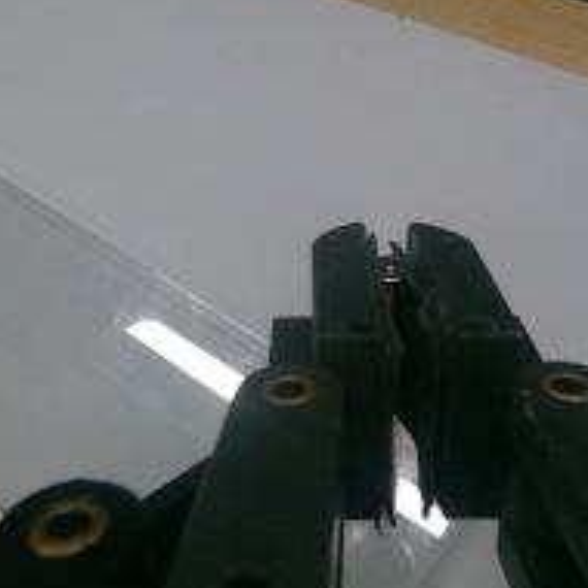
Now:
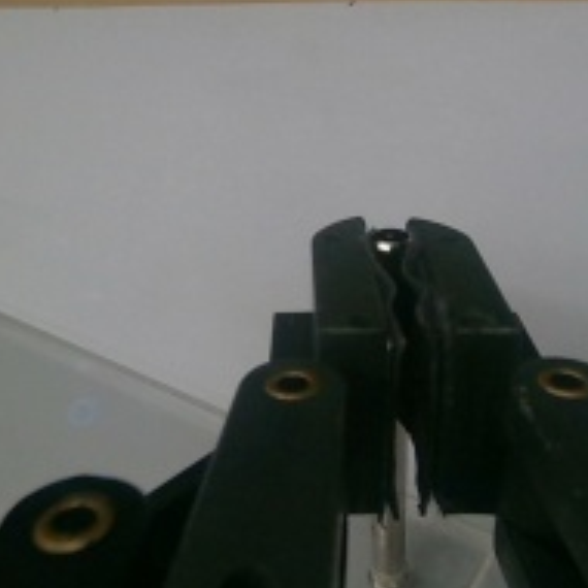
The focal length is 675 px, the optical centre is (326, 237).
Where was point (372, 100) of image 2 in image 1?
[408, 101]
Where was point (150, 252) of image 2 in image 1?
[174, 165]
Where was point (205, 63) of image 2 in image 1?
[249, 21]
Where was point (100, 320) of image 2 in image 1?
[115, 210]
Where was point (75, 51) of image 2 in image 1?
out of view
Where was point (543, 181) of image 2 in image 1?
[550, 208]
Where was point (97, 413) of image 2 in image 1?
[103, 289]
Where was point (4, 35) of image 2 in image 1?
out of view
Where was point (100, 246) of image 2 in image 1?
[121, 146]
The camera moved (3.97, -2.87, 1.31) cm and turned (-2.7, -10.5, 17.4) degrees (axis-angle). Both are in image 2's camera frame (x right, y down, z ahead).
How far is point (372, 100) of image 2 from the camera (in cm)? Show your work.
Match in image 1: (408, 101)
Lens distortion: small
Corrected for the turn = (408, 101) rotated by (2.7, 10.5, -17.4) degrees = (485, 24)
Disparity in x = 485 - 372 = 113 px
Pixels from centre = 485 - 326 = 159 px
Depth = (focal length · move right - pixels from centre · move ahead) / disparity = (675 · 3.97 - 159 · 1.31) / 113 = (2679.75 - 208.29) / 113 = 2471.46 / 113 = 21.9 cm
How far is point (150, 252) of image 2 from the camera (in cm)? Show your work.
Match in image 1: (174, 165)
Lens distortion: small
Corrected for the turn = (174, 165) rotated by (2.7, 10.5, -17.4) degrees = (279, 165)
Disparity in x = 279 - 150 = 129 px
Pixels from centre = 279 - 326 = -47 px
Depth = (focal length · move right - pixels from centre · move ahead) / disparity = (675 · 3.97 - (-47) · 1.31) / 129 = (2679.75 - (-61.57)) / 129 = 2741.32 / 129 = 21.3 cm
